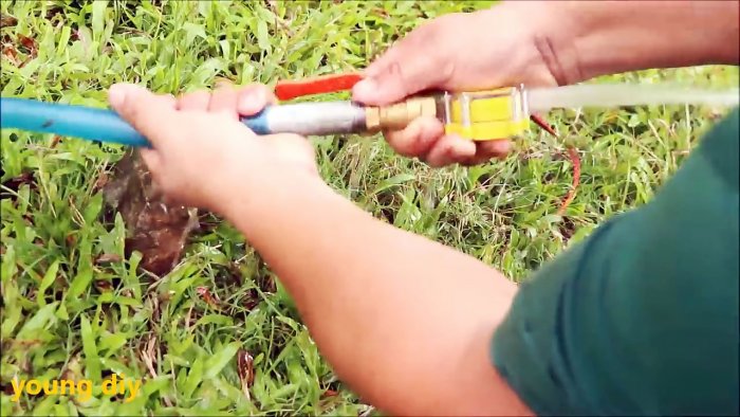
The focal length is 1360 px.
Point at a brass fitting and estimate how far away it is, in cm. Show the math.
Position in the image: (399, 113)
Endpoints: (366, 123), (436, 105)
Apparent size = √((436 − 366)² + (123 − 105)²) = 72 px
Physical size ≈ 5.2 cm
Distance from the camera = focal length × physical size / apparent size = 1360 × 5.2 / 72 = 98.2 cm
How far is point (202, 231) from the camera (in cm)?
109.7
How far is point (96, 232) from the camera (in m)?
1.04
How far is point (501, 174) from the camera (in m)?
1.24
